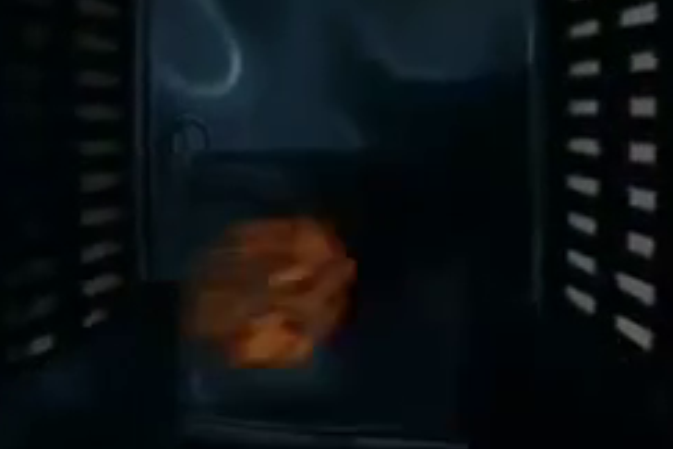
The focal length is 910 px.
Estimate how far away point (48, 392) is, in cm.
7.5
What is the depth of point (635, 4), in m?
0.138
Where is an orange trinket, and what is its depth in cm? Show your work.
Location: (270, 284)
Edge pixels: (270, 217), (270, 367)
Apparent span = 367 - 217 = 150 px
Physical span ≈ 3.1 cm
Depth = focal length × physical span / apparent span = 910 × 3.1 / 150 = 18.8 cm
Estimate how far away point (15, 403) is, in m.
0.073
